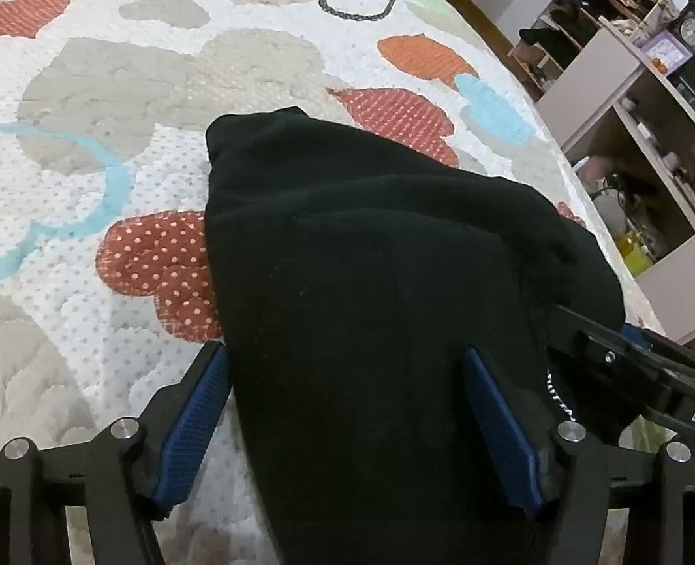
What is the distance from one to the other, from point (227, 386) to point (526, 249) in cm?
13.6

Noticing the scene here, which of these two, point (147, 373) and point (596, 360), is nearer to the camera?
point (147, 373)

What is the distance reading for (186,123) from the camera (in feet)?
0.582

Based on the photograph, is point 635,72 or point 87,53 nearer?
point 87,53

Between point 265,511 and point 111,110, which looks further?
point 111,110

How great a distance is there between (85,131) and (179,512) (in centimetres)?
16.5

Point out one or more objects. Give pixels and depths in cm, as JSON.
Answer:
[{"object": "quilted heart-print bedspread", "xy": [25, 140], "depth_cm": 13.3}, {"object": "black pants", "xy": [391, 322], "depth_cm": 11.9}]

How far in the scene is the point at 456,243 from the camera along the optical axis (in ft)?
0.465

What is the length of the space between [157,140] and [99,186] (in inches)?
1.52

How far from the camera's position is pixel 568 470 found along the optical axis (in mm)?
65

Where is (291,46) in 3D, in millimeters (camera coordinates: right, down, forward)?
(-41, -169, 252)

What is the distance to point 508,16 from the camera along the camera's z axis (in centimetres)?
222.3

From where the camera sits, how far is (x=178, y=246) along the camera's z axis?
14.7 cm

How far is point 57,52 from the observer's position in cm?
16.3

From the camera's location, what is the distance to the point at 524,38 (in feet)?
5.910

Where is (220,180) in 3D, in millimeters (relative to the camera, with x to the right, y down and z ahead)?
(-45, -36, 135)

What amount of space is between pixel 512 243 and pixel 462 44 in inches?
13.20

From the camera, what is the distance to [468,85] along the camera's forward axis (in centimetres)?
32.8
